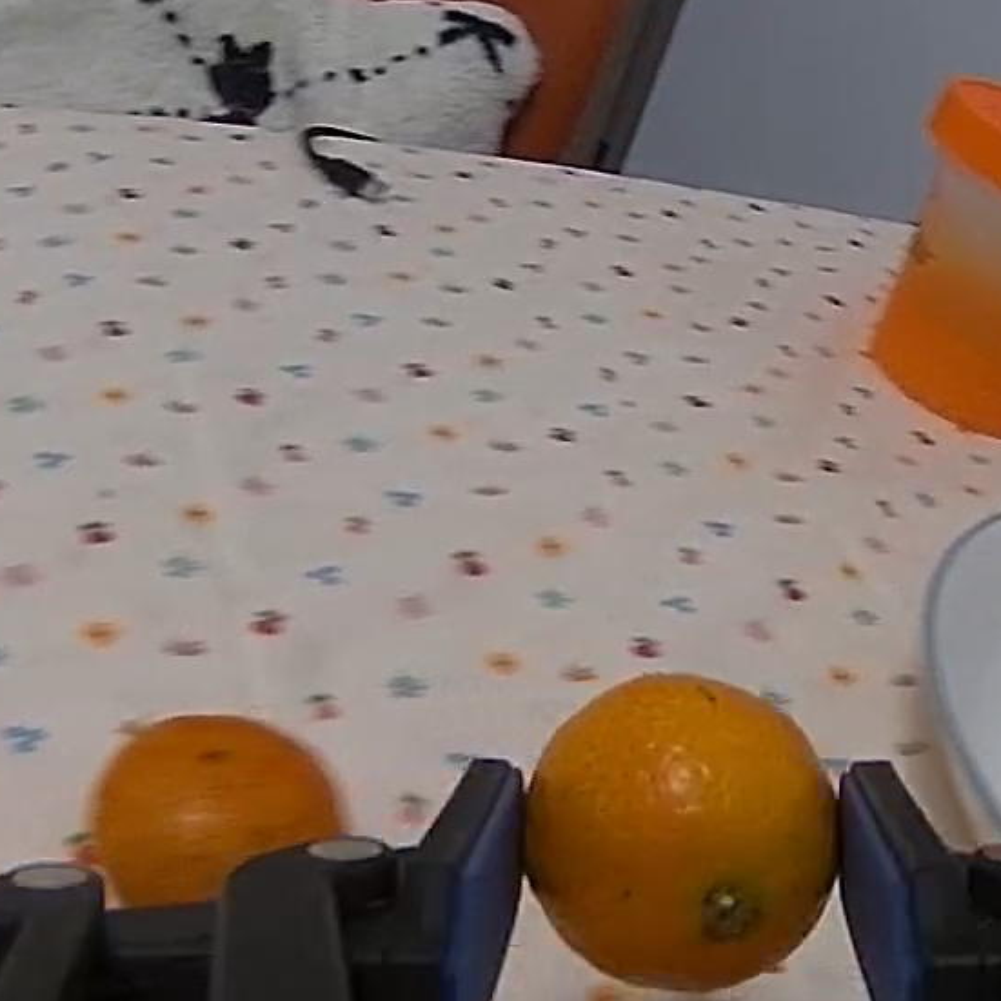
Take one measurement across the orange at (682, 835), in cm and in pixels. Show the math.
Real span ≈ 3.5 cm
Endpoints: (682, 674), (682, 994)
Apparent span = 994 - 674 = 320 px
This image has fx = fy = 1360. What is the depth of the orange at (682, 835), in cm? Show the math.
Distance = focal length · real span / apparent span = 1360 · 3.5 / 320 = 14.9 cm
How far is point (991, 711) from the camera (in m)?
0.317
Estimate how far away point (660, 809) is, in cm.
13.7
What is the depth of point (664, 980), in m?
0.141
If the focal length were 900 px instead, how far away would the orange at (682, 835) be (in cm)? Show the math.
Distance = focal length · real span / apparent span = 900 · 3.5 / 320 = 9.8 cm
